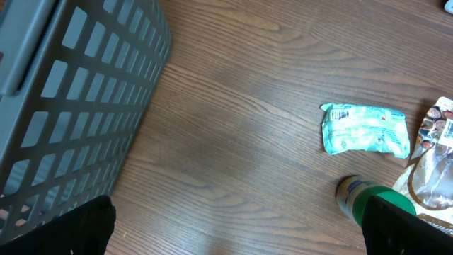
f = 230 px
grip width for the green packet near (361, 127) (mm) = 66
measured distance the grey basket near (71, 115) to the green packet near (361, 127) (mm) = 359
distance from camera to the grey basket near (71, 115) (mm) = 182
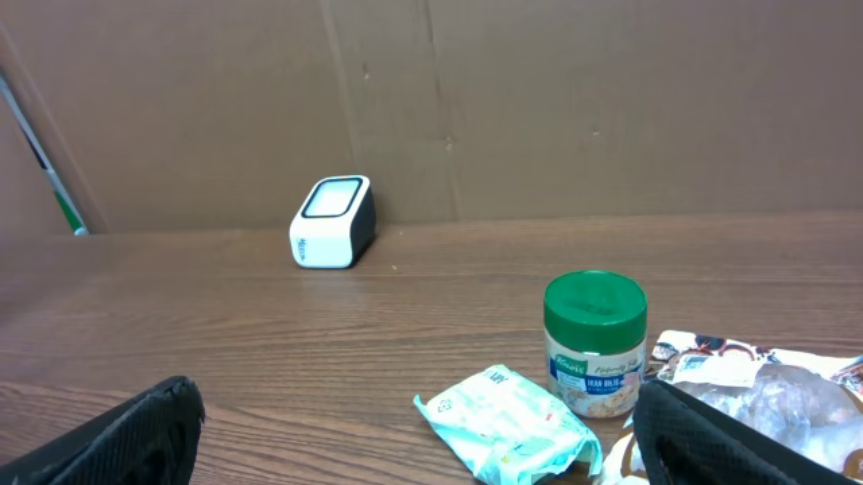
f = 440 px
grip width for the green-lidded jar near (595, 298) (mm) = 61
measured distance the pale green packet near (507, 426) to the green-lidded jar near (595, 298) (mm) = 101
distance from camera to the pale green packet near (507, 426) (mm) = 279
